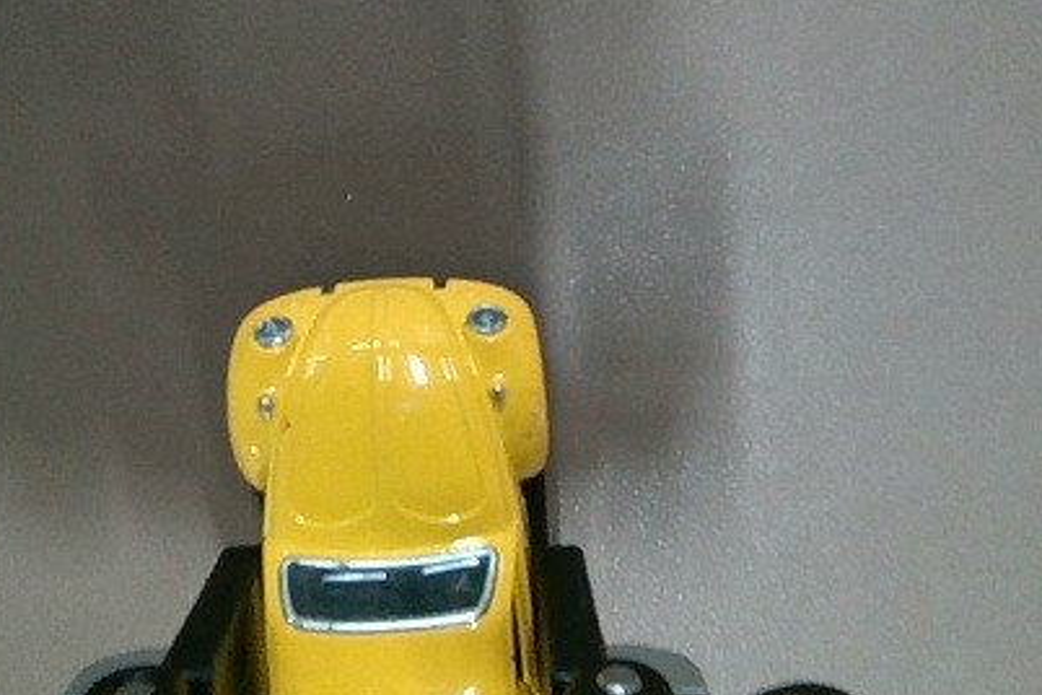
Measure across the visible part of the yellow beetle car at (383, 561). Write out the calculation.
Real span ≈ 3.4 cm
Edge pixels: (265, 561), (527, 561)
Apparent span = 527 - 265 = 262 px
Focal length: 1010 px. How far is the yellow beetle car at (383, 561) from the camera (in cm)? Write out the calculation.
Distance = focal length × real span / apparent span = 1010 × 3.4 / 262 = 13.1 cm
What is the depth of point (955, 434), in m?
0.166
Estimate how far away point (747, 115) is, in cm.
15.8
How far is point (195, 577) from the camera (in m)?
0.170
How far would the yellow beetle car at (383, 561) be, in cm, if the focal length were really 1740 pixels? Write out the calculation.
Distance = focal length × real span / apparent span = 1740 × 3.4 / 262 = 22.6 cm
